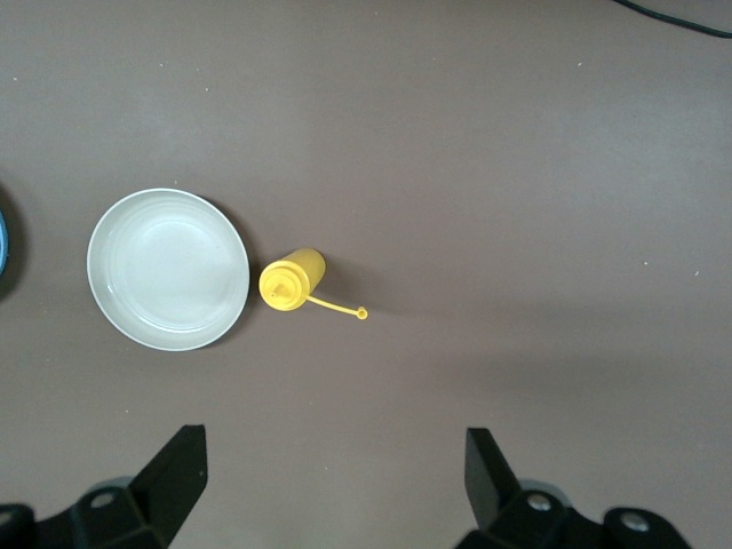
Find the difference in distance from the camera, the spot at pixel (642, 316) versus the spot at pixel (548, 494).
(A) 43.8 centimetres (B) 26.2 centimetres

A

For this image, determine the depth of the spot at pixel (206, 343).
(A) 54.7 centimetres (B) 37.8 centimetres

A

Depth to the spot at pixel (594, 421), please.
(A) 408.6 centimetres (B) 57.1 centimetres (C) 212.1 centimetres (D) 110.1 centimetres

B

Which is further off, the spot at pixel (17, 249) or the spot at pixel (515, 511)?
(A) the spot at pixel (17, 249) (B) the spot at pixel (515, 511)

A

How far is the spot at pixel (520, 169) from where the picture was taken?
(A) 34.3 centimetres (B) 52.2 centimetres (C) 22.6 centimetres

B

